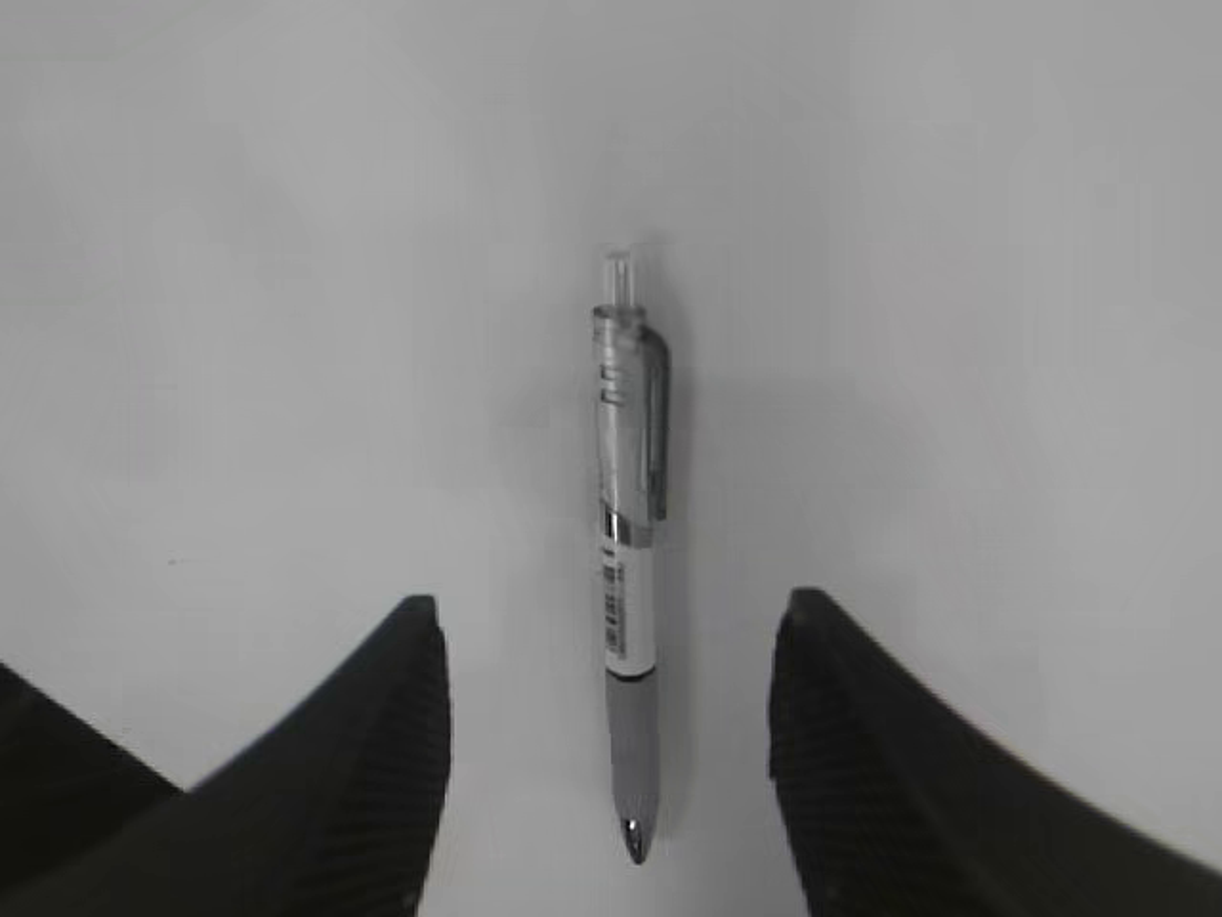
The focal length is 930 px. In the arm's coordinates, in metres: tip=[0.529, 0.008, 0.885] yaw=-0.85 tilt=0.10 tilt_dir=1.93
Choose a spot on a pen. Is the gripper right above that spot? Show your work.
Pen: at (631, 352)
Where the gripper would land: (633, 399)
Gap right in the image ≈ -0.001 m
Gap up in the image ≈ 0.010 m
Image right, in the arm's axes = (cos(yaw), sin(yaw)) = (cos(-0.85), sin(-0.85)) = (0.660, -0.751)
Image up, in the arm's axes = (-sin(yaw), cos(yaw)) = (0.751, 0.660)
Move = gap right · image right + gap up · image up = -0.001 · (0.660, -0.751) + 0.010 · (0.751, 0.660) = (0.007, 0.007) m
Goal = tip + move = (0.529, 0.008) + (0.007, 0.007) = (0.536, 0.015) m
Length of the move = √(0.007² + 0.007²) = 0.010 m
Lined up (within 0.02 m)? 0.010 < 0.02, so yes
